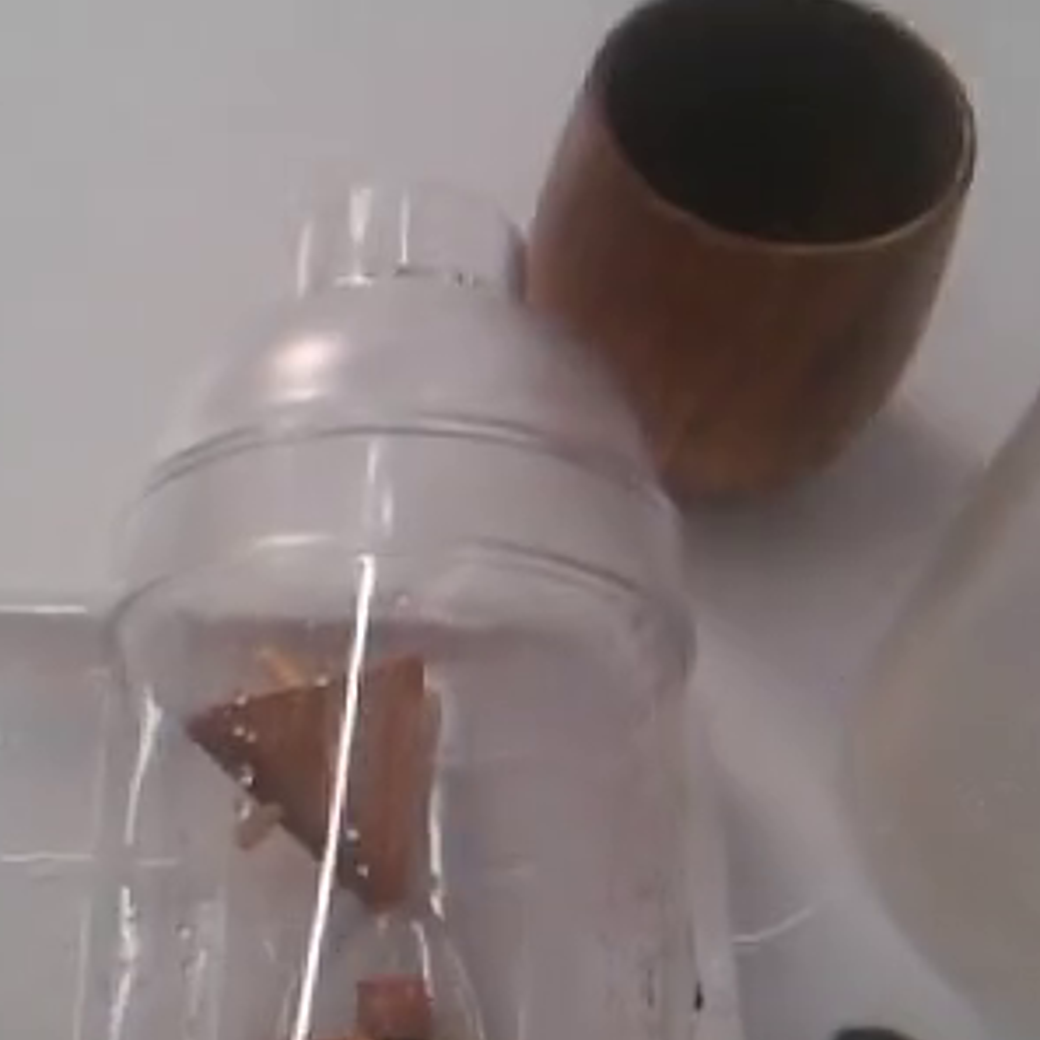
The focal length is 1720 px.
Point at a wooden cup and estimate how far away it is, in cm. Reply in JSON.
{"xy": [761, 176], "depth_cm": 30.7}
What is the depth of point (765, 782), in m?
0.32
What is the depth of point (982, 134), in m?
0.41
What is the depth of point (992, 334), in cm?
38.1
